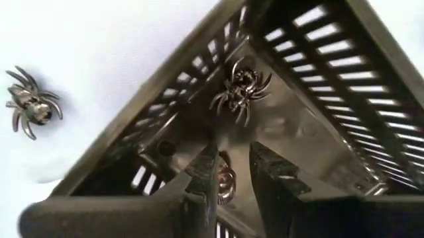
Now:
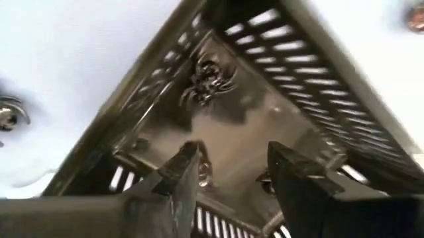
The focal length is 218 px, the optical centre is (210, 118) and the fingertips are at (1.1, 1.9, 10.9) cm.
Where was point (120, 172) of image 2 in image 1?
[142, 172]
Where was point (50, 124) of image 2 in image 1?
[79, 122]
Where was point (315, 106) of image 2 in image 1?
[355, 121]
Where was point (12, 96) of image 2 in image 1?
[51, 93]
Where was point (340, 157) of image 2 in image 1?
[378, 186]
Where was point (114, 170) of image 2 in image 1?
[137, 170]
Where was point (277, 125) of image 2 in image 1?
[306, 143]
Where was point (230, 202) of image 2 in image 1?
[249, 221]
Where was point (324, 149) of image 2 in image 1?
[361, 177]
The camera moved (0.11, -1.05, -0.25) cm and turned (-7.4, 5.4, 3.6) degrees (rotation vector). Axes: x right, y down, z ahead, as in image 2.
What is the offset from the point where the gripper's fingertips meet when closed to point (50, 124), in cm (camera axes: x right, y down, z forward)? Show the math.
In image 1: (79, 122)
Lens distortion: small
Without the rotation = (79, 122) rotated by (7.4, -5.4, -3.6) degrees = (48, 103)
Parallax in y = 103 - 124 = -21 px
Pixels from centre = 103 - 118 = -15 px
Depth = (focal length * move down - pixels from centre * move ahead) / parallax = (218 * (-1.05) - (-15) * (-0.25)) / (-21) = (-228.9 - 3.75) / (-21) = -232.65 / (-21) = 11.1 cm
Right of the camera = (x - centre x) * depth / focal length = (50 - 210) * 11.1 / 218 = -8.1 cm
Down from the camera = (y - centre y) * depth / focal length = (124 - 118) * 11.1 / 218 = 0.3 cm
Offset = (right, down, depth) - fingertips = (-8.1, 0.3, 11.1) - (1.1, 1.9, 10.9) = (-9.2, -1.6, 0.2) cm
Would closing now pinch that exact spot? no
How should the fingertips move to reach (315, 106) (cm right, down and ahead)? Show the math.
In image 1: (355, 121)
Lens distortion: small
Without the rotation = (355, 121) rotated by (7.4, -5.4, -3.6) degrees = (327, 85)
Parallax in y = 85 - 106 = -21 px
Pixels from centre = 85 - 118 = -33 px
Depth = (focal length * move down - pixels from centre * move ahead) / parallax = (218 * (-1.05) - (-33) * (-0.25)) / (-21) = (-228.9 - 8.25) / (-21) = -237.15 / (-21) = 11.3 cm
Right of the camera = (x - centre x) * depth / focal length = (315 - 210) * 11.3 / 218 = 5.4 cm
Down from the camera = (y - centre y) * depth / focal length = (106 - 118) * 11.3 / 218 = -0.6 cm
Offset = (right, down, depth) - fingertips = (5.4, -0.6, 11.3) - (1.1, 1.9, 10.9) = (4.3, -2.5, 0.4) cm
Would closing now pinch that exact spot? no
